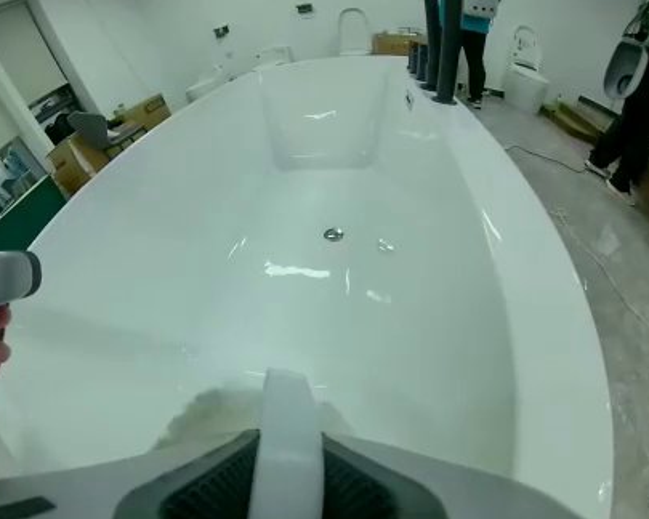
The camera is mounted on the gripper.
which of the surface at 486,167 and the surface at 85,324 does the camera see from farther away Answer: surface at 85,324
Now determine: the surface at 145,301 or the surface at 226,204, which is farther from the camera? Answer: surface at 226,204
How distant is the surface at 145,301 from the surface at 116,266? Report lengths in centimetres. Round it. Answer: 12
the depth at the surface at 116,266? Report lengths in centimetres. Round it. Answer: 44
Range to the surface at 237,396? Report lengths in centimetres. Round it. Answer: 48
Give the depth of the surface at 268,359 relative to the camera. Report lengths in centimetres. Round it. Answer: 54
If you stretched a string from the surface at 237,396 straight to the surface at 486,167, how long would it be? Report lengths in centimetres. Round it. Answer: 60
